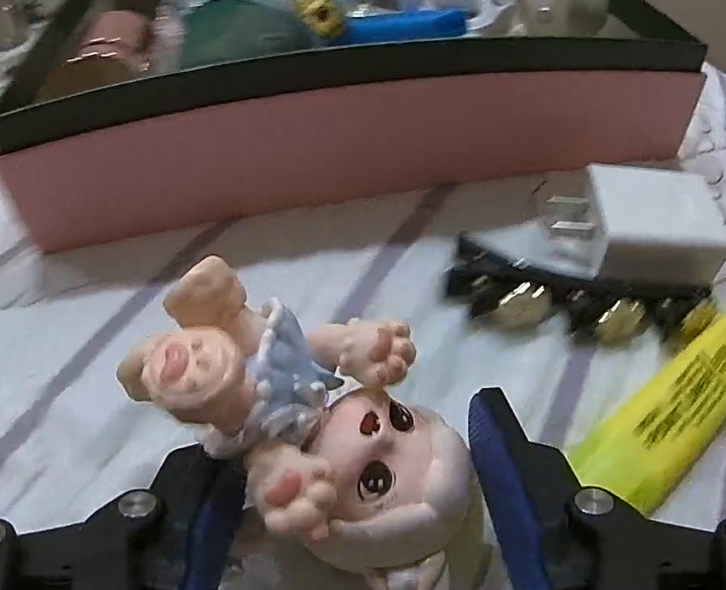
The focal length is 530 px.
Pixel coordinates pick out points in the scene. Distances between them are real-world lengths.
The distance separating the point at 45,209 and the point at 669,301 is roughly 8.1 in.
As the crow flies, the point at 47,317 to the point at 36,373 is 0.8 in.
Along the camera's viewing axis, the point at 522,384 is 5.4 in out.
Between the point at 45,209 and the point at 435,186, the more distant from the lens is the point at 435,186.
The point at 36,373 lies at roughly 5.3 in from the camera.
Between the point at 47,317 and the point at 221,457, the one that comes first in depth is the point at 221,457.
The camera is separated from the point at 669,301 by 5.6 in.
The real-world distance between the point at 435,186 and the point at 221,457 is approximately 5.3 in.
